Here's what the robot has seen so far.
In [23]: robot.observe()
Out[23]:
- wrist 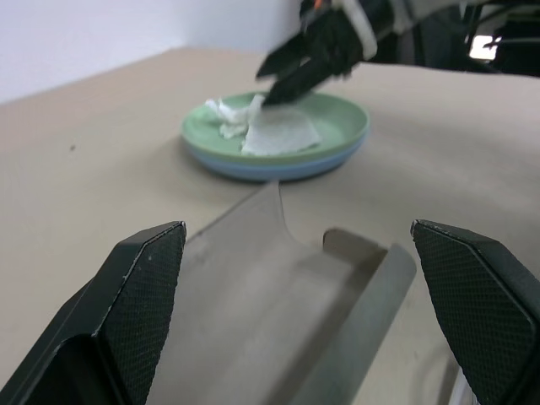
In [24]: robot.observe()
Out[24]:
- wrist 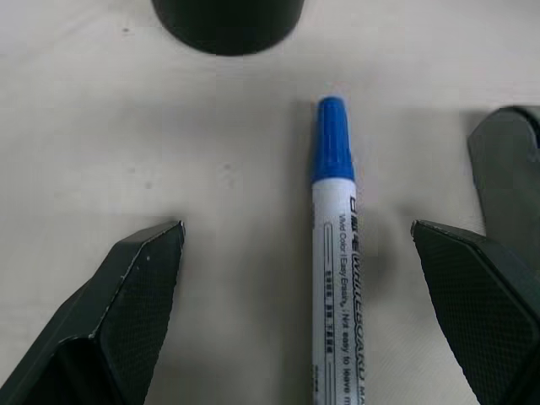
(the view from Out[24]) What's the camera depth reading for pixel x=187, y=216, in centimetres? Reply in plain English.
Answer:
Its depth is about 10.6 centimeters.
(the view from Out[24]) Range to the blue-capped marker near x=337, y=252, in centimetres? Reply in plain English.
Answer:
About 9.4 centimeters from the camera.
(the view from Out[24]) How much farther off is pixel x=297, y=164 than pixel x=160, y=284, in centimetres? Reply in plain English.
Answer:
About 3.6 centimeters.
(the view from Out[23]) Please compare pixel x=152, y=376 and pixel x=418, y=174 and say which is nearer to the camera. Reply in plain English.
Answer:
Pixel x=152, y=376 is closer.
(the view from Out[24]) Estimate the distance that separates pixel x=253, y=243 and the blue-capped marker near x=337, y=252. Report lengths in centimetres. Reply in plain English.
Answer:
I get 2.6 centimeters.
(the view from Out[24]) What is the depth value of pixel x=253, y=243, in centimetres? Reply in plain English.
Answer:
The camera is 10.5 centimeters from pixel x=253, y=243.
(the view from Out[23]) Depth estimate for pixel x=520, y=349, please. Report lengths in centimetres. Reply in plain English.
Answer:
I'd estimate 5.8 centimeters.
